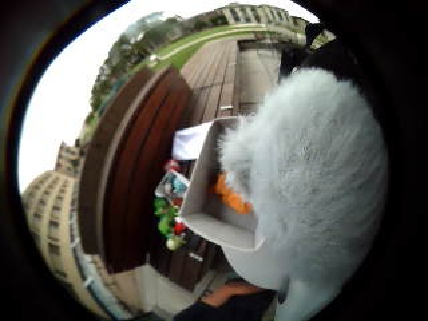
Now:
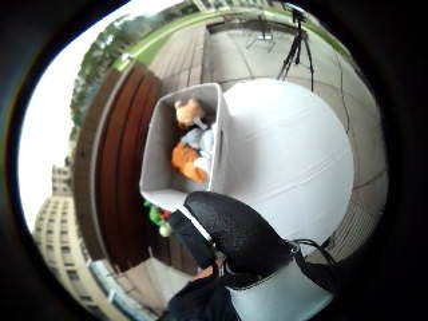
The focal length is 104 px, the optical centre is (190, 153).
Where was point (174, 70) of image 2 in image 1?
[205, 82]
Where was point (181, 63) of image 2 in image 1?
[212, 76]
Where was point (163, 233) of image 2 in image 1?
[170, 246]
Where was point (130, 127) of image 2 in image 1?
[155, 131]
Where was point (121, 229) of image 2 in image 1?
[123, 231]
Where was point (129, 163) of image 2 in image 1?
[147, 167]
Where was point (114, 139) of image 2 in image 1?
[137, 140]
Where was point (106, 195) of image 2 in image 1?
[116, 196]
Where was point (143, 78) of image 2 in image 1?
[175, 83]
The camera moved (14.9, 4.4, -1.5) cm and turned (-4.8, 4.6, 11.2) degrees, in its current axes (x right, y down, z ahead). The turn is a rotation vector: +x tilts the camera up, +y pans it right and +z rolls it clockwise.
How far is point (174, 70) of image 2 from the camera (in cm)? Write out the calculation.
Match in image 1: (205, 82)
Lens distortion: too large to triangulate
Depth by eye: about 126.4 cm
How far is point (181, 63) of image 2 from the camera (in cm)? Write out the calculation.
Match in image 1: (212, 76)
Lens distortion: too large to triangulate
Depth by eye: about 124.4 cm
